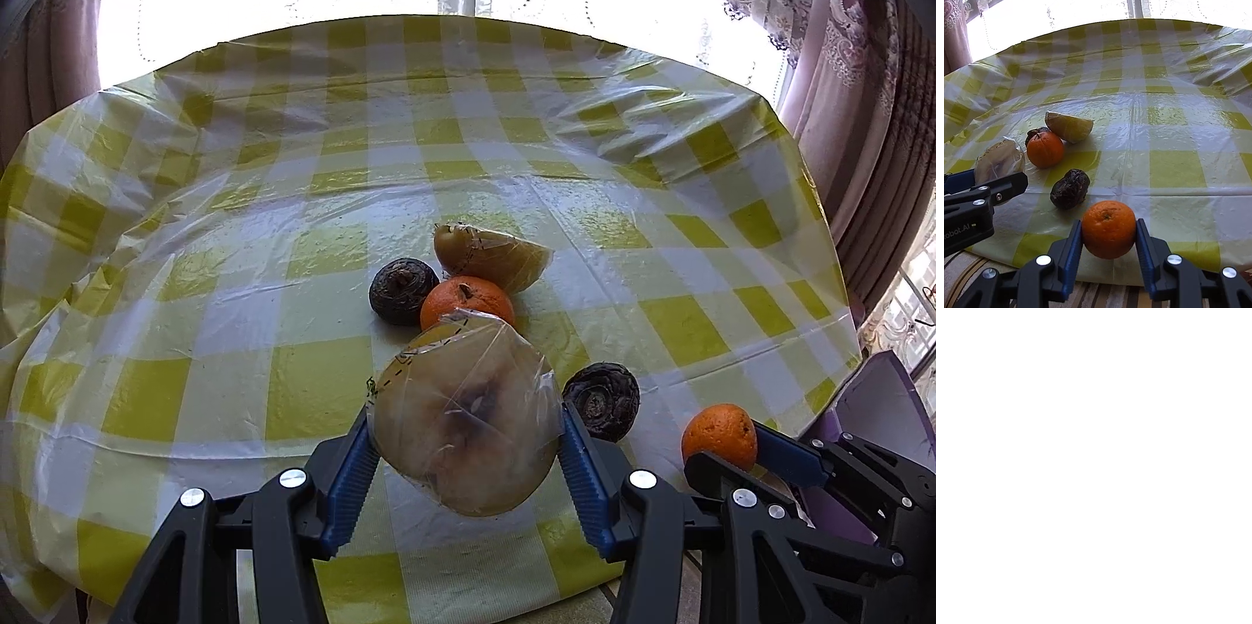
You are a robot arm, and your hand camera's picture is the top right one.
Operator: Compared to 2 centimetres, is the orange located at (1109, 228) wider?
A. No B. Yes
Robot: B
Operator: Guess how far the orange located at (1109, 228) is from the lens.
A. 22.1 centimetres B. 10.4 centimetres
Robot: B
